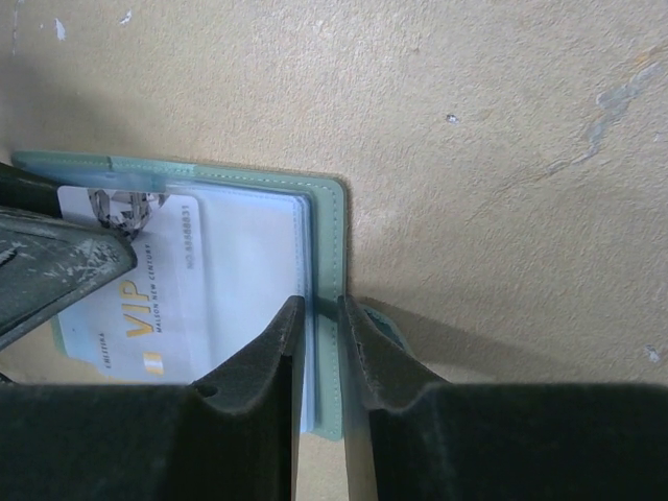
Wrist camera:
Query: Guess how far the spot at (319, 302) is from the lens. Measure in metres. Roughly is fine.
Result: 0.15 metres
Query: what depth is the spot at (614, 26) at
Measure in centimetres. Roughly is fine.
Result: 10 centimetres
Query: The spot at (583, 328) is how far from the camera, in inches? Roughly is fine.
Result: 5 inches
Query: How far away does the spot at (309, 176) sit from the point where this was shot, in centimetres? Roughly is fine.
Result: 14 centimetres
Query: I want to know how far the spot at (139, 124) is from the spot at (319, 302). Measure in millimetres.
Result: 95 millimetres
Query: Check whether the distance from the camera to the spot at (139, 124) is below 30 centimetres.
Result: yes
